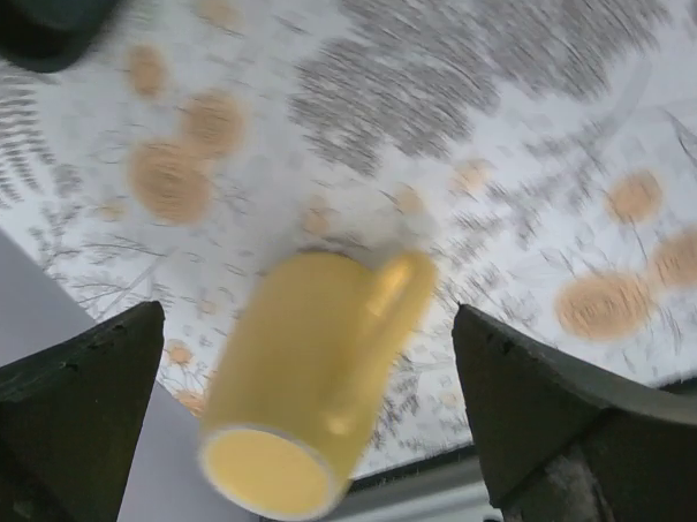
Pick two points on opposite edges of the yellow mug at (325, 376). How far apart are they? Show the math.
True span ≈ 7.3 cm
Edge pixels: (228, 335), (383, 402)
Span in the image = √((383 − 228)² + (402 − 335)²) = 169 px
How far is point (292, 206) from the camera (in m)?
0.245
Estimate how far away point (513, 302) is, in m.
0.242
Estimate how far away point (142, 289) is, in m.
0.297
